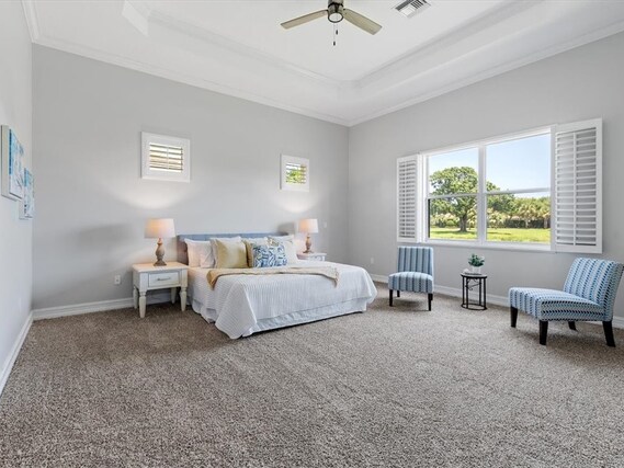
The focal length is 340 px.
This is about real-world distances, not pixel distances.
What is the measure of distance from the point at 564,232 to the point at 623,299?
906 mm

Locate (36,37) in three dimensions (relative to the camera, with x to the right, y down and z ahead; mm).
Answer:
(-3176, -2263, 3845)

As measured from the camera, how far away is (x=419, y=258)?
502cm

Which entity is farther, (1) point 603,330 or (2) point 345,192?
(2) point 345,192

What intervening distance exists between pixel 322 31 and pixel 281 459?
4451 mm

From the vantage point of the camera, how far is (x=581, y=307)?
3150mm

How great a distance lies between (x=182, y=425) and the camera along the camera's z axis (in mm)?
1867

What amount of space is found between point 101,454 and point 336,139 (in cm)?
625

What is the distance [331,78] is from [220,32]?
197 cm

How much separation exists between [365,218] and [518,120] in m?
3.03

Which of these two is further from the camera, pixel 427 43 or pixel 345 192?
pixel 345 192

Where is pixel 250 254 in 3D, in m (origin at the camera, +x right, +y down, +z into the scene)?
(-0.84, 0.29, 4.58)

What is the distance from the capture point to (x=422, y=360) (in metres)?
2.83

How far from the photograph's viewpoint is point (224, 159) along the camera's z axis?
5356 mm

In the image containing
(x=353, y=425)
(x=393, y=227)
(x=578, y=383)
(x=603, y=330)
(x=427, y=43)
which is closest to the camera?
(x=353, y=425)

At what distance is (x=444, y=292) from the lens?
5471 mm

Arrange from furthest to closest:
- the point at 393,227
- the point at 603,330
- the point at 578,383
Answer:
the point at 393,227 > the point at 603,330 > the point at 578,383

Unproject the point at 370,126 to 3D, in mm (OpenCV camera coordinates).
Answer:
(1148, -2124, 6651)

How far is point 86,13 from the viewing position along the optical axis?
139 inches

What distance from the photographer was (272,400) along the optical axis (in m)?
2.15

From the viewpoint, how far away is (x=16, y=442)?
1.70 m

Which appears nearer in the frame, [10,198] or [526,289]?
[10,198]

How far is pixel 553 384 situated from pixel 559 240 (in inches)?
94.2
